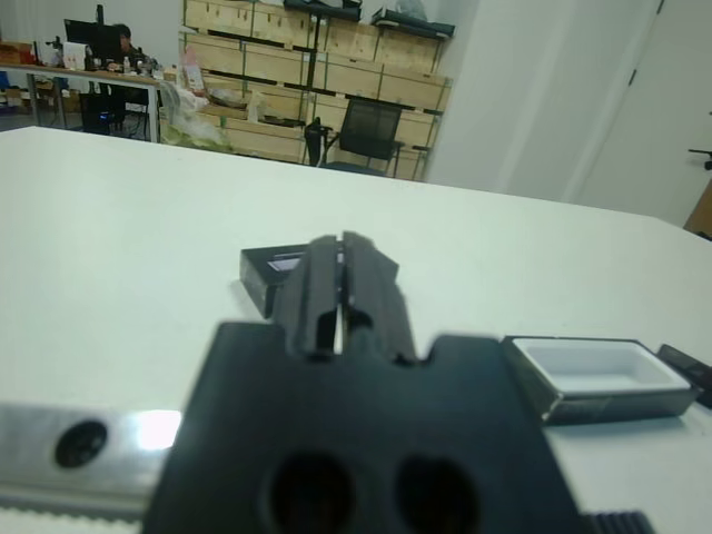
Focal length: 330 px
- Is the spot at (521,149) set back farther from the camera than the spot at (670,121)?
[A] Yes
[B] No
- [A] Yes
- Is the spot at (592,17) set back farther from the camera than the spot at (130,65)?
[A] Yes
[B] No
- [B] No
- Length of the straight line joining the spot at (614,71) and the spot at (130,65)?
[A] 366 cm
[B] 212 cm
[C] 630 cm
- [A] 366 cm
- Report the depth value at the spot at (614,71).
[A] 221 cm
[B] 472 cm
- [A] 221 cm
- Between the spot at (670,121) and the spot at (592,17), how far is it?
[A] 129 cm
[B] 188 cm
[C] 88 cm
[D] 275 cm
- [C] 88 cm
- Estimate depth: the spot at (319,142).
[A] 222 cm
[B] 453 cm
- [A] 222 cm
- Report the point-to-point distance between the spot at (319,142) and the spot at (521,149).
[A] 153 cm
[B] 226 cm
[C] 335 cm
- [A] 153 cm
- At what distance from the camera does the spot at (365,129) appear?
[A] 234 cm
[B] 781 cm
[C] 128 cm
[D] 427 cm
- [A] 234 cm
